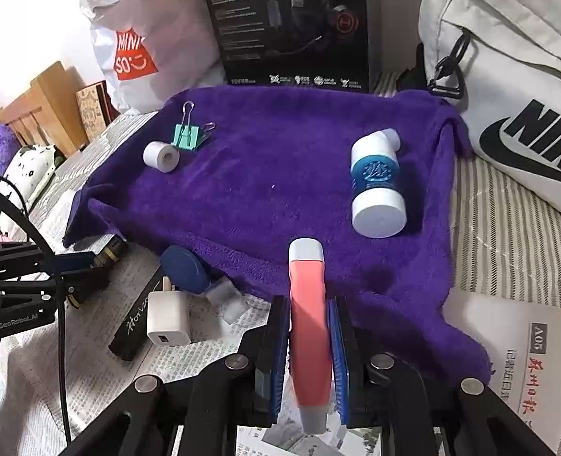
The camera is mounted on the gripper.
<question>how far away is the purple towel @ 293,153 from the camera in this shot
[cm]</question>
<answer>27.3 cm</answer>
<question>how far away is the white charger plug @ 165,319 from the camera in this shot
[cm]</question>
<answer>16.4 cm</answer>
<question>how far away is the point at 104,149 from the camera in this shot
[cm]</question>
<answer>39.2 cm</answer>
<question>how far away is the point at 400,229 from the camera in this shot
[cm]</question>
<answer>18.5 cm</answer>
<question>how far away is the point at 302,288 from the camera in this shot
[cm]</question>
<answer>12.1 cm</answer>
